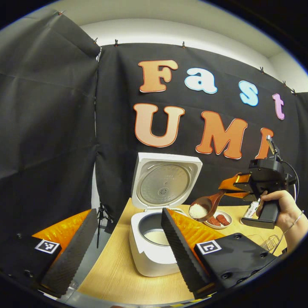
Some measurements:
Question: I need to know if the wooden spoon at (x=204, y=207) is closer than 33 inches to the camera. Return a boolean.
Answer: True

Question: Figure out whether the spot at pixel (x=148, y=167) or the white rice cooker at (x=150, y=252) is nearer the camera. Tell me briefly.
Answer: Pretty sure it's the white rice cooker at (x=150, y=252).

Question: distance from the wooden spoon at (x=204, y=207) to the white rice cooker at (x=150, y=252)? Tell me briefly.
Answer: Roughly 7.9 inches.

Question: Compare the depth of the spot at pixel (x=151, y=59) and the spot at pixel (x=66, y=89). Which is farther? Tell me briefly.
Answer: The farther one is the spot at pixel (x=151, y=59).

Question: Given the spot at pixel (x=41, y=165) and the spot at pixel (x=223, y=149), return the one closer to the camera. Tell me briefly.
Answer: The spot at pixel (x=41, y=165).

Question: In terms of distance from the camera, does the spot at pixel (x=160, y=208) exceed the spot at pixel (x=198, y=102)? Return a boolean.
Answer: False

